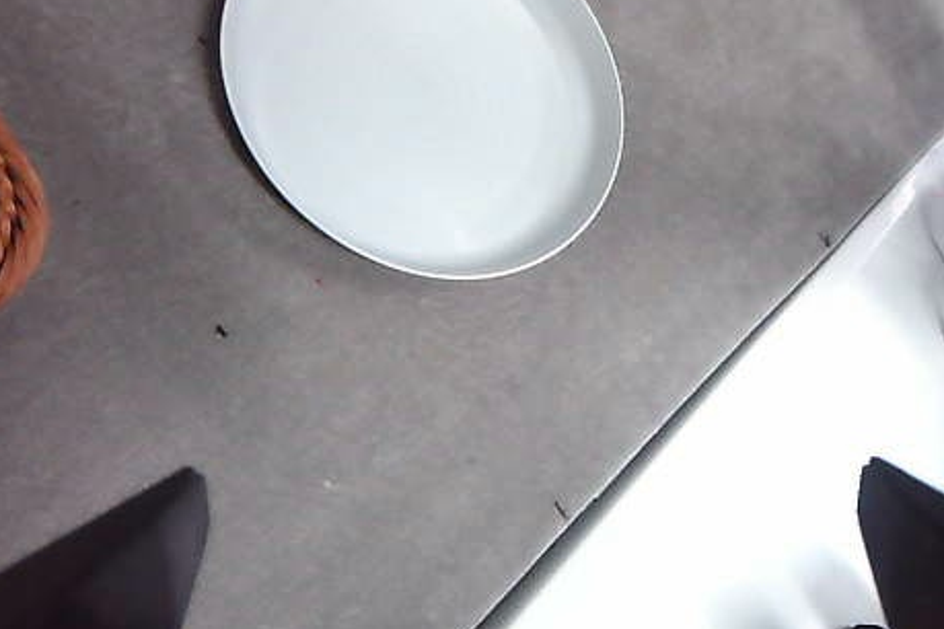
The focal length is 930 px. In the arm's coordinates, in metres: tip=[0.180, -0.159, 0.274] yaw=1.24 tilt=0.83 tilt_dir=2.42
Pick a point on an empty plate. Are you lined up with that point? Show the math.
Empty plate: at (420, 79)
Going straight down, the gripper lands at: (273, 593)
Offset right in the image ≈ 0.041 m
Offset up in the image ≈ 0.221 m
Image right, in the arm's axes = (cos(yaw), sin(yaw)) = (cos(1.24), sin(1.24)) = (0.325, 0.946)
Image up, in the arm's axes = (-sin(yaw), cos(yaw)) = (-0.946, 0.325)
Move = offset right · image right + offset up · image up = 0.041 · (0.325, 0.946) + 0.221 · (-0.946, 0.325) = (-0.196, 0.111) m
Goal = tip + move = (0.180, -0.159) + (-0.196, 0.111) = (-0.016, -0.048) m
Length of the move = √((-0.196)² + 0.111²) = 0.225 m
Lined up (within 0.02 m)? 0.225 ≥ 0.02, so no
